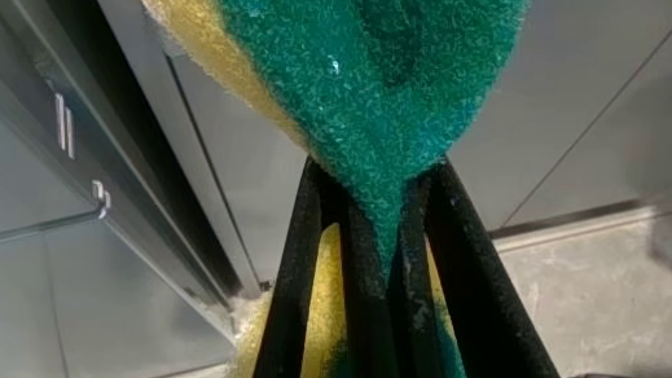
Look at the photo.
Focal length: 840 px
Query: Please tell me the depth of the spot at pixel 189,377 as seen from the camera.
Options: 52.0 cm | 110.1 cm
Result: 110.1 cm
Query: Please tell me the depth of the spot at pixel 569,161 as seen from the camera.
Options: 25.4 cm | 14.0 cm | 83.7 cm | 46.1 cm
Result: 83.7 cm
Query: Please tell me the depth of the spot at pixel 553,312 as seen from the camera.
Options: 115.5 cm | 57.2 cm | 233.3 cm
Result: 115.5 cm
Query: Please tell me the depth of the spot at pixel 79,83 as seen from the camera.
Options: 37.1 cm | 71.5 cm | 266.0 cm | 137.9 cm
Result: 37.1 cm
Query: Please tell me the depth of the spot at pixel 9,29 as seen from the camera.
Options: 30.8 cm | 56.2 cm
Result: 30.8 cm
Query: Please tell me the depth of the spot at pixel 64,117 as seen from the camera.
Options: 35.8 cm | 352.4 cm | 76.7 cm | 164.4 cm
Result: 35.8 cm
